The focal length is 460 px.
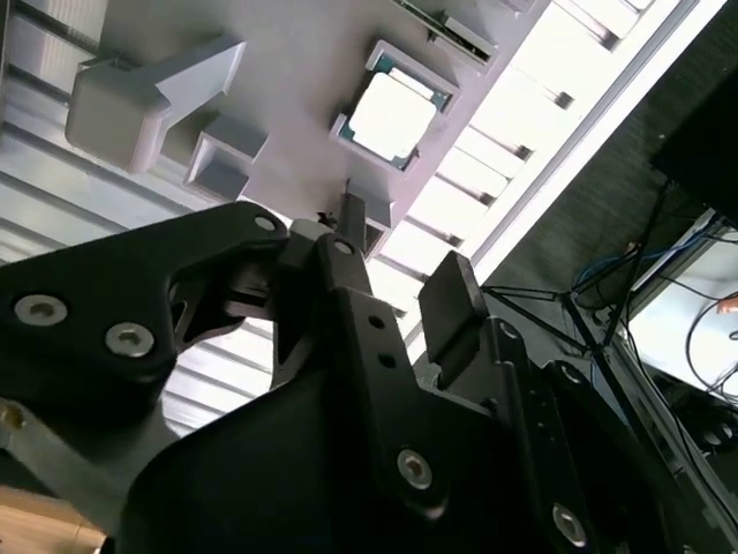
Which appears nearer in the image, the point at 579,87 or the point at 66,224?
the point at 579,87

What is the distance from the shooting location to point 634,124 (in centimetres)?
110.6

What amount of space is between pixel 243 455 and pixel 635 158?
4.390 feet

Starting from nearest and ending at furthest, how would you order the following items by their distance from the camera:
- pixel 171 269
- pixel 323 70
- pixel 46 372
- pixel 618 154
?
pixel 46 372 → pixel 171 269 → pixel 323 70 → pixel 618 154

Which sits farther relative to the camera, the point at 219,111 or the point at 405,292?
the point at 405,292

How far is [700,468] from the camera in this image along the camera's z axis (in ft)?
3.063

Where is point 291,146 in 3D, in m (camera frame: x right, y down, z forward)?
(-0.050, -0.085, 0.301)

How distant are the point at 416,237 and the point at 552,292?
1.035 meters

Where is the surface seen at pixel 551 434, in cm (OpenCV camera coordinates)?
(3.4, 2.9, 8.3)

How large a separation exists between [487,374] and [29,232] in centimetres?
38.2

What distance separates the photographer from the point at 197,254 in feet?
0.296

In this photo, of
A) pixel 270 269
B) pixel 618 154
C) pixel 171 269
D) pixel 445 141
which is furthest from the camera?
pixel 618 154

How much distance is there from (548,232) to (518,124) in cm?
107.4

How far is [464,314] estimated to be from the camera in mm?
131

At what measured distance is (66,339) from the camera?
0.062 metres

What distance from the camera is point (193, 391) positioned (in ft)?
1.454

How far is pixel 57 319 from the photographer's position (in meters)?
0.064

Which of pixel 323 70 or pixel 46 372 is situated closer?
pixel 46 372

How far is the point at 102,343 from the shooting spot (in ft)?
0.210

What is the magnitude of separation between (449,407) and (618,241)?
1.401 meters

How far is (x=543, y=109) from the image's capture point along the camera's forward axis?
0.957 ft

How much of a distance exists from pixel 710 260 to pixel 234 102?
1.292 m

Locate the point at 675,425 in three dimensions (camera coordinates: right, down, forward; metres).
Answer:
(0.685, 0.334, 1.005)
